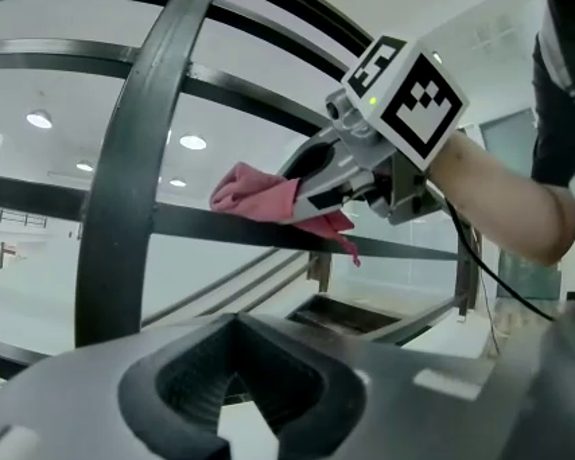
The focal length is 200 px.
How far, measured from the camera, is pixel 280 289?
179.9cm

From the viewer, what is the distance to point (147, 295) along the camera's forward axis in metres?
1.19

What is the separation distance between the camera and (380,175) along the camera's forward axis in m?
0.18

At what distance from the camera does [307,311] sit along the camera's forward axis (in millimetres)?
1898

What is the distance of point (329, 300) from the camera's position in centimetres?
182.5

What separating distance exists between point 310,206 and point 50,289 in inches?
69.91

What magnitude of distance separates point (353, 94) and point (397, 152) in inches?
2.22

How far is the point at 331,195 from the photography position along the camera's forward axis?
0.615 feet

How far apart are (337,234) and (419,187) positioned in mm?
96

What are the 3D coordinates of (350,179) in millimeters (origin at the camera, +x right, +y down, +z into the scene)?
(55, -42, 175)

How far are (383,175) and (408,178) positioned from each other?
0.02 meters

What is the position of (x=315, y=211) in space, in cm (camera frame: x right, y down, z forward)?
(2.7, -1.7, 19.8)

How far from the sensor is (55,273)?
2.681ft

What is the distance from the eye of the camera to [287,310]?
181.7 cm

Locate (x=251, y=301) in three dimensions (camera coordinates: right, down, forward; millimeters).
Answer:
(-284, 604, 1636)

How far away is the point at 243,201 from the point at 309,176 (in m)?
0.07

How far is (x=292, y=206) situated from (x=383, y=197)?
89mm

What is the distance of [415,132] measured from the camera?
13.0cm
